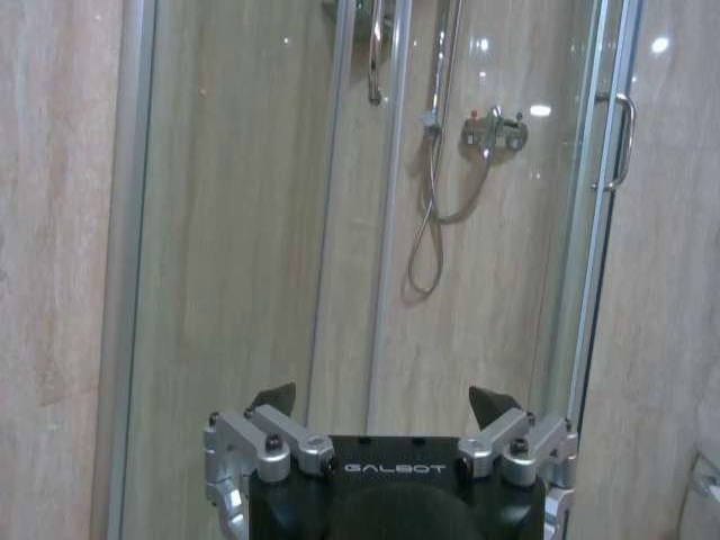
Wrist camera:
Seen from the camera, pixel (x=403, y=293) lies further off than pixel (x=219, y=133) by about 25.0 inches.
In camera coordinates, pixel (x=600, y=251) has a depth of 29.8 inches.
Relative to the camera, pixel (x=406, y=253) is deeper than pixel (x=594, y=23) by 11.7 inches.
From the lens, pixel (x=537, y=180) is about 45.3 inches away.
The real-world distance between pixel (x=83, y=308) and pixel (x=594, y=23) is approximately 49.2 inches.
